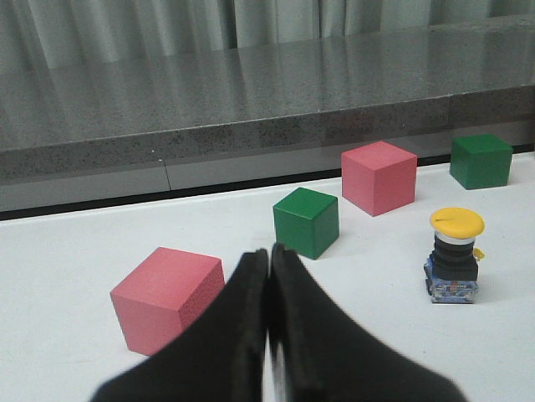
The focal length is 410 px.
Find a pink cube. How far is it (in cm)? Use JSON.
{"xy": [162, 296], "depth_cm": 29.7}
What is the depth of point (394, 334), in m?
0.317
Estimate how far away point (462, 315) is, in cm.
32.7
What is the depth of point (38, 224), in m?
0.532
